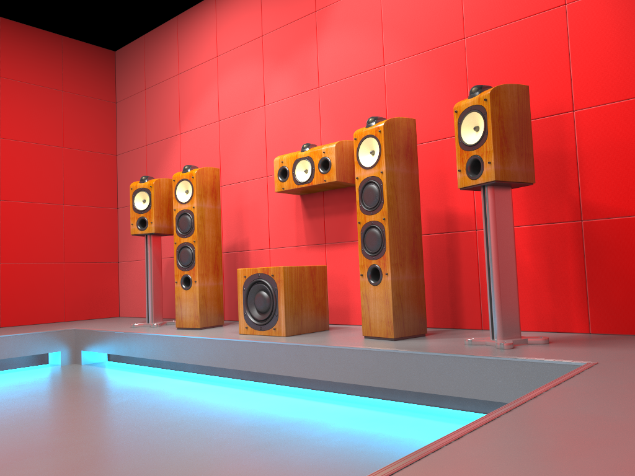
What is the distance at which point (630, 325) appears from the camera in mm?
2319

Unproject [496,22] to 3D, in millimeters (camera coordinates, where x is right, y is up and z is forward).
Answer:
(891, 1073, 2739)

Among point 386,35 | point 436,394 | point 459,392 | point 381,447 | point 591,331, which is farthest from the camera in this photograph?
point 386,35

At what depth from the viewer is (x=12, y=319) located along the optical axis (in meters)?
4.35

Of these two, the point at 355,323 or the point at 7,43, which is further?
the point at 7,43

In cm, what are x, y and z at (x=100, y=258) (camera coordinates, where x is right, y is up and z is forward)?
(-195, -18, 494)

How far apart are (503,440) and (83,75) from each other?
197 inches

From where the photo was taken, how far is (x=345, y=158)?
10.4ft

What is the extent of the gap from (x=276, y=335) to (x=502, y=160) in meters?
1.41

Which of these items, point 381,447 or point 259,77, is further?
point 259,77

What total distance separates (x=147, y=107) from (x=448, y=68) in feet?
9.51

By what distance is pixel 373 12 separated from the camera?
3238 millimetres

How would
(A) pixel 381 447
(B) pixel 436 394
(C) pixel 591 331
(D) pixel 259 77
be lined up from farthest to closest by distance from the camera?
(D) pixel 259 77, (C) pixel 591 331, (B) pixel 436 394, (A) pixel 381 447

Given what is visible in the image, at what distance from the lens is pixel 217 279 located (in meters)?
3.56

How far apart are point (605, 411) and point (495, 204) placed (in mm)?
1185

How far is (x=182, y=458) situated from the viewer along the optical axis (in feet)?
5.66

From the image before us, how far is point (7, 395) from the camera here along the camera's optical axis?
2.86m

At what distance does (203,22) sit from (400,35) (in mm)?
1901

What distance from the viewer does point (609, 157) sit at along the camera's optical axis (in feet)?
7.84

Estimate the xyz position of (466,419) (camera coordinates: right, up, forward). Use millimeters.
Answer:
(552, -674, 2043)

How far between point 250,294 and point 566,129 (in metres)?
1.76

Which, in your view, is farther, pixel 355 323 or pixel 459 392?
pixel 355 323

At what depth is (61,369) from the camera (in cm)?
369
